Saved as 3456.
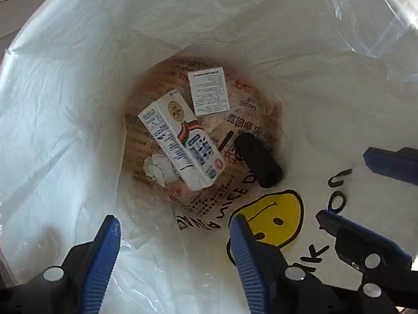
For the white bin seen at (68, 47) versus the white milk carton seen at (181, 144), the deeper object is the white milk carton.
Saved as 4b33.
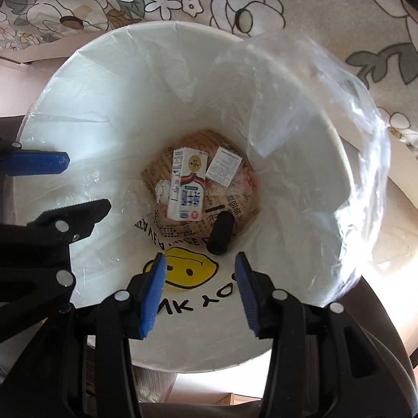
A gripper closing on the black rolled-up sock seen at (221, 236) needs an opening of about 35 millimetres.
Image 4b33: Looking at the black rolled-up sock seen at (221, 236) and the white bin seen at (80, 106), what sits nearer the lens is the white bin.
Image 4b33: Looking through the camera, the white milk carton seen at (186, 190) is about 327 millimetres away.
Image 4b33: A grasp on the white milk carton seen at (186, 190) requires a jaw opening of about 58 millimetres.
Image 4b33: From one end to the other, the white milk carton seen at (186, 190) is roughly 123 millimetres.
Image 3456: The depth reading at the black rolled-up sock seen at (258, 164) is 333 millimetres.
